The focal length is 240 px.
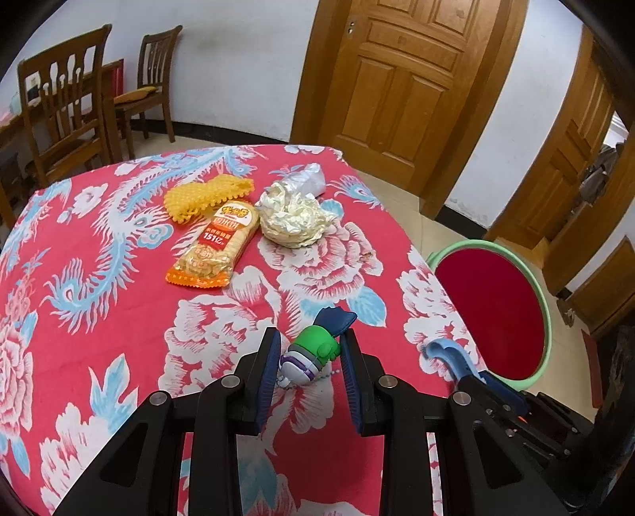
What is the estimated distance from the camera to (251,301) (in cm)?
17.8

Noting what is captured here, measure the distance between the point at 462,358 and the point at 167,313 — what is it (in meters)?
0.23

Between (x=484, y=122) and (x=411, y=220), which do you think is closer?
(x=484, y=122)

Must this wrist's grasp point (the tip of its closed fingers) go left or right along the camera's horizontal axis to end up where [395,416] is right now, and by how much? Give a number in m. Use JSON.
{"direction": "right", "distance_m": 0.025}

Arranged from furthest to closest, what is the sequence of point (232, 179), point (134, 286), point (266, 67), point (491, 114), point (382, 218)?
point (266, 67)
point (491, 114)
point (382, 218)
point (232, 179)
point (134, 286)

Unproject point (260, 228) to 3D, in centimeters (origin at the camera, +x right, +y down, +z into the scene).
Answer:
(-5.0, -4.2, 23.1)

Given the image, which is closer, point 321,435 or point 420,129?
point 321,435

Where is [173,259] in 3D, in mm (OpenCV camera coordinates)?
(-120, -11, 187)

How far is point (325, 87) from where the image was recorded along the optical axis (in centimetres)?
113.5

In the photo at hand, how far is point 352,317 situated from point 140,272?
0.575ft

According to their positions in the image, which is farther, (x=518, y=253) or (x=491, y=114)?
(x=518, y=253)

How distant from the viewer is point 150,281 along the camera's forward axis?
169 millimetres

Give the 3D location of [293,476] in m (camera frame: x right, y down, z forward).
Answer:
(-0.012, 0.123, 0.108)

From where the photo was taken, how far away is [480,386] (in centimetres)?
13.1

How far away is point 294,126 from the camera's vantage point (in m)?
1.23

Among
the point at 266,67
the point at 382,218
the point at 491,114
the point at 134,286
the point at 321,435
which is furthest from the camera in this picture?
the point at 266,67

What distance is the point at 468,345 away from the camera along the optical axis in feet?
0.62

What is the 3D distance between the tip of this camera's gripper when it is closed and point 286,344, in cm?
4.1

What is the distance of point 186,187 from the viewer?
217 millimetres

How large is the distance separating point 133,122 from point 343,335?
2.39 m

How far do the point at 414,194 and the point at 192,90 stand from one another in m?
1.70

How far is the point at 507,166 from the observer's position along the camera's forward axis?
2.998 ft

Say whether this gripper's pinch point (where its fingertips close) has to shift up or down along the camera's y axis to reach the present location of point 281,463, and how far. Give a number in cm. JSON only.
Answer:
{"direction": "down", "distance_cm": 8.0}

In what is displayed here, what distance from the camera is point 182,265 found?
170 millimetres

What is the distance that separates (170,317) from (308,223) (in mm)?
136

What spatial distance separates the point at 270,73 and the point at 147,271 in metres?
1.42

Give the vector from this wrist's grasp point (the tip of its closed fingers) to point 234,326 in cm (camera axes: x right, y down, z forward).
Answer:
(-5.4, 0.4, 3.3)
